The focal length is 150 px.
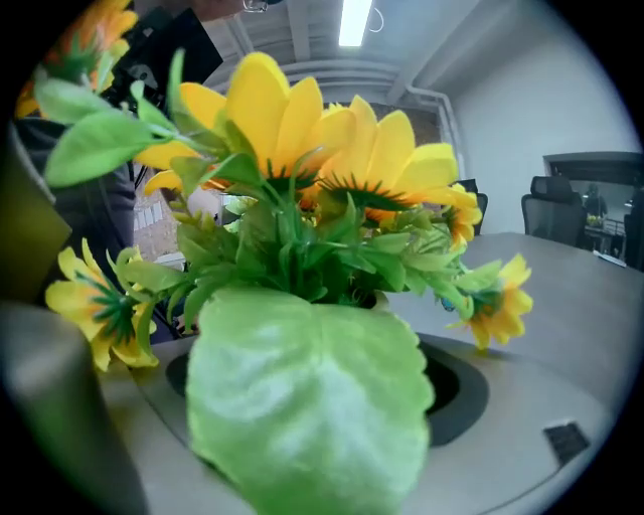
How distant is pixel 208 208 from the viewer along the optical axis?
1676 mm

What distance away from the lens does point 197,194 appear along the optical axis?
1615 millimetres
